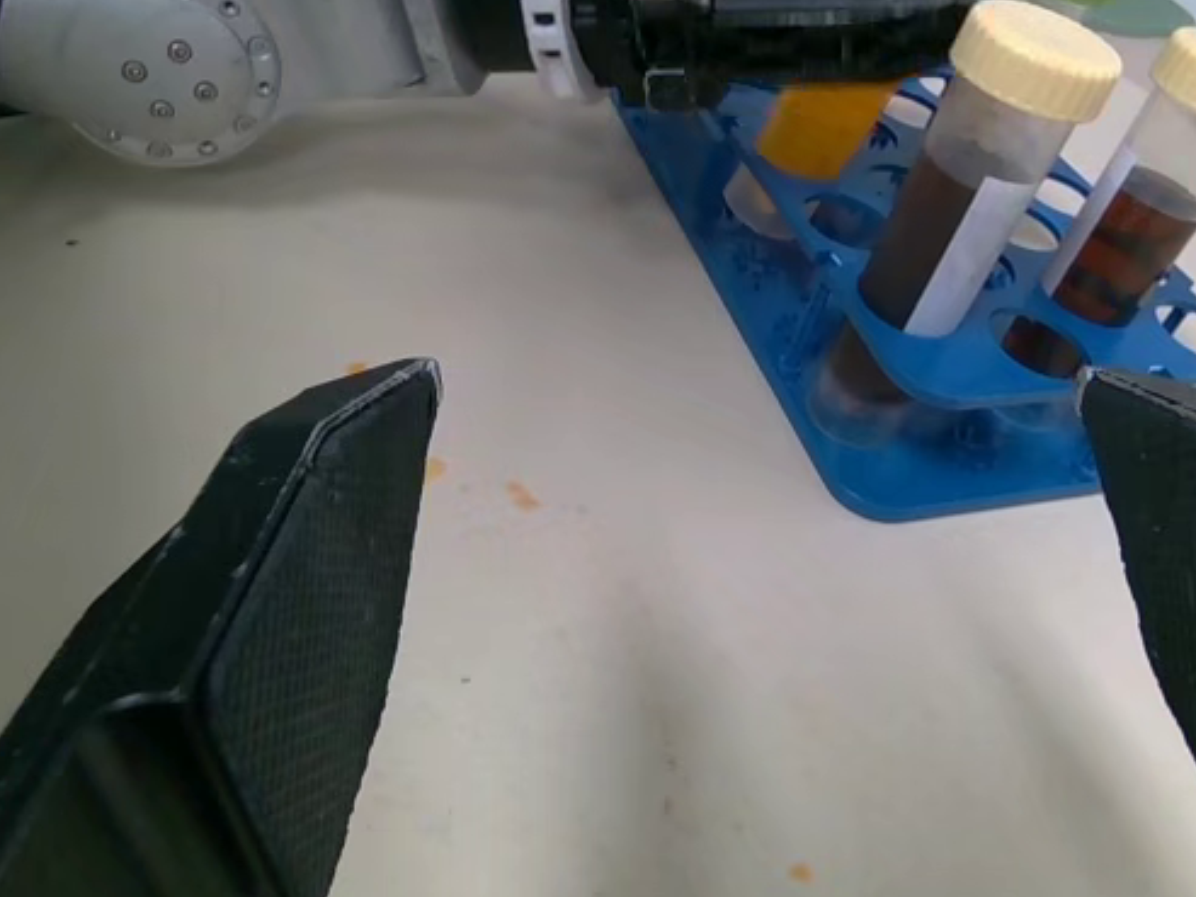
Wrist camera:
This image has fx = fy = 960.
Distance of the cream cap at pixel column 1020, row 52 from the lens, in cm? 19.4 cm.
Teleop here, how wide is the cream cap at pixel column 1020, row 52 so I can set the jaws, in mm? 33 mm.
